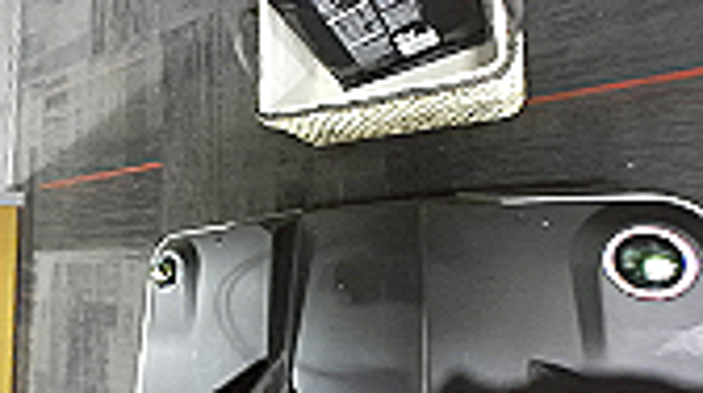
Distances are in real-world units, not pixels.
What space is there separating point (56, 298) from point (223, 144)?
32.62 inches

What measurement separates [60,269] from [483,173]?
1.286 meters

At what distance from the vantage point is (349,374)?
400mm

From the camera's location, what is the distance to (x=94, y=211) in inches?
42.81

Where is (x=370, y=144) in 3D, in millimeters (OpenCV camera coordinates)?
(54, -105, 687)

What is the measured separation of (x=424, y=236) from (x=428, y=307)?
7.0cm

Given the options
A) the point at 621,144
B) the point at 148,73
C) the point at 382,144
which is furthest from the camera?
the point at 148,73

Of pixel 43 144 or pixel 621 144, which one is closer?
pixel 621 144

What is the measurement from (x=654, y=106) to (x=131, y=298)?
1178 millimetres

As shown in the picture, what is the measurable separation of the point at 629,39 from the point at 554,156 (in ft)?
0.608

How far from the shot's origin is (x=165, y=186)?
0.949 meters

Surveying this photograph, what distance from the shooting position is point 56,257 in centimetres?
117.1

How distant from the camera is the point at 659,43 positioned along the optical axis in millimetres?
493

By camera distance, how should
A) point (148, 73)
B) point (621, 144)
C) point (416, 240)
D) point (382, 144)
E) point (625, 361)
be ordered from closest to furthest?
point (625, 361), point (416, 240), point (621, 144), point (382, 144), point (148, 73)

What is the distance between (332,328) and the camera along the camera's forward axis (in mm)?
423

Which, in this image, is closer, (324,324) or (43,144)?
(324,324)

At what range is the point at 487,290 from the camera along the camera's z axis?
12.81 inches

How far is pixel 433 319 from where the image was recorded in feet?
1.162

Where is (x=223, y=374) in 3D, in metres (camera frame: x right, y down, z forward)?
(-0.145, 0.215, 0.448)

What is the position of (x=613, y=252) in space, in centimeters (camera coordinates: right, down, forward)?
(20.7, 4.1, 27.7)

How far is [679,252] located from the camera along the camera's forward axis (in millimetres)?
256

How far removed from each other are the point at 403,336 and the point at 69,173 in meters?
1.245

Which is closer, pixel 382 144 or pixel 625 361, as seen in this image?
pixel 625 361
